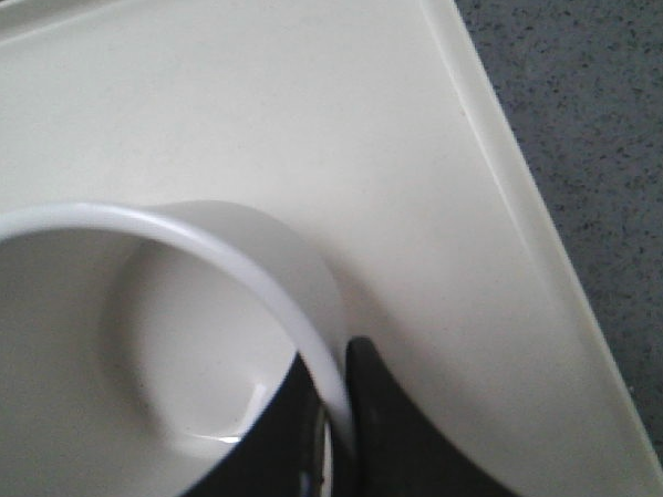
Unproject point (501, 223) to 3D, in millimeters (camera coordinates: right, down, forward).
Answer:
(67, -10, 215)

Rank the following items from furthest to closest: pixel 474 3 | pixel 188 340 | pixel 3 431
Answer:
pixel 474 3 > pixel 188 340 > pixel 3 431

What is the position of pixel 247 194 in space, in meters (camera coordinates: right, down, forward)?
(-0.034, -0.022, 0.217)

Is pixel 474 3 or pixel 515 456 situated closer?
pixel 515 456

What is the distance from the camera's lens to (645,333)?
0.214 meters

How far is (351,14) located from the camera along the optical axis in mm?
226

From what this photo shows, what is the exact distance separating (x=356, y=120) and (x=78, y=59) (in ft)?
0.385

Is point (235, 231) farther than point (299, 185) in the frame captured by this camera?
No

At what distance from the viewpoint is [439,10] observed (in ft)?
0.729

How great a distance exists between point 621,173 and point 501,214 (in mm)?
53

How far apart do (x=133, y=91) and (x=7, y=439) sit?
14.3 cm

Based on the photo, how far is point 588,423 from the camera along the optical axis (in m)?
0.207

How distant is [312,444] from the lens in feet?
0.255

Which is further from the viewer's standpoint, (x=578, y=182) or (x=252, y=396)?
(x=578, y=182)

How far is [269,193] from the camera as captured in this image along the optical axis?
21.8cm

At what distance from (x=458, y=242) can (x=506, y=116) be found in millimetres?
57

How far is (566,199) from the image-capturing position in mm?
220

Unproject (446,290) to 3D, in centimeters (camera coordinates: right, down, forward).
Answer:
(4.5, 1.6, 21.3)

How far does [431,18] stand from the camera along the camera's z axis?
0.225 m

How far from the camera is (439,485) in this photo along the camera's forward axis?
66mm

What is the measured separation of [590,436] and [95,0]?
0.259 m

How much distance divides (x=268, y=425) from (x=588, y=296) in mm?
173

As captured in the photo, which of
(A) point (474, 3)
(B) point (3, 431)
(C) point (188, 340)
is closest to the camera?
(B) point (3, 431)
